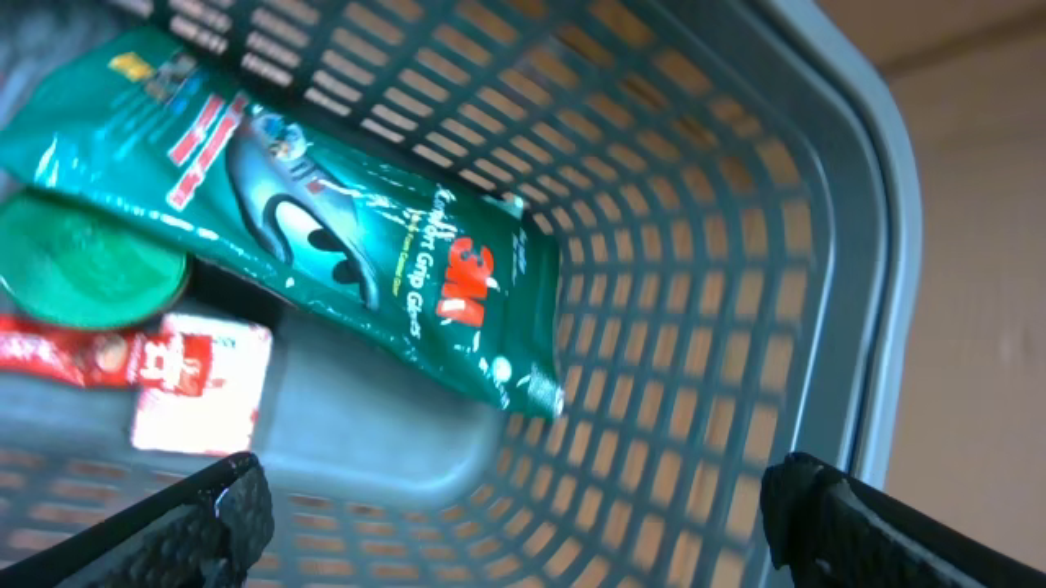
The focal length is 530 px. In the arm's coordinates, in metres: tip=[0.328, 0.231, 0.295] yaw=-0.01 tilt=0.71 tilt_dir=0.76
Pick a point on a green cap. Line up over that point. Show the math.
Green cap: pixel (92, 278)
Spot straight below the gripper: (289, 352)
Gap right in the image ~ -0.088 m
Gap up in the image ~ 0.041 m
Image right, in the arm's axes = (cos(yaw), sin(yaw)) = (cos(-0.01), sin(-0.01)) = (1.000, -0.010)
Image up, in the arm's axes = (-sin(yaw), cos(yaw)) = (0.010, 1.000)
Move = gap right * image right + gap up * image up = -0.088 * (1.000, -0.010) + 0.041 * (0.010, 1.000) = (-0.088, 0.042) m
Target = tip + move = (0.328, 0.231) + (-0.088, 0.042) = (0.240, 0.273) m
Length of the move = sqrt((-0.088)**2 + 0.042**2) = 0.098 m
Lined up already (within 0.02 m)? 0.098 >= 0.02, so no
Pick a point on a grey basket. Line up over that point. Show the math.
Grey basket: pixel (683, 123)
Spot straight below the gripper: (289, 352)
Gap right in the image ~ 0.146 m
Gap up in the image ~ 0.118 m
Image right, in the arm's axes = (cos(yaw), sin(yaw)) = (cos(-0.01), sin(-0.01)) = (1.000, -0.010)
Image up, in the arm's axes = (-sin(yaw), cos(yaw)) = (0.010, 1.000)
Move = gap right * image right + gap up * image up = 0.146 * (1.000, -0.010) + 0.118 * (0.010, 1.000) = (0.147, 0.117) m
Target = tip + move = (0.328, 0.231) + (0.147, 0.117) = (0.475, 0.348) m
Length of the move = sqrt(0.147**2 + 0.117**2) = 0.188 m
Lined up already (within 0.02 m)? 0.188 >= 0.02, so no
